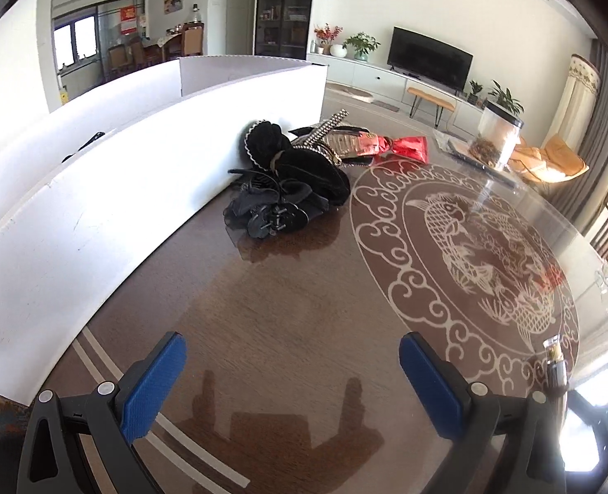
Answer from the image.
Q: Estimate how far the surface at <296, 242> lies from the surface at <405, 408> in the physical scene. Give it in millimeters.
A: 142
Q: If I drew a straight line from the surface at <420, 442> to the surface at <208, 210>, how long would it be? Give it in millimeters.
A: 238
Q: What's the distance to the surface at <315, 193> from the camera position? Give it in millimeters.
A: 191
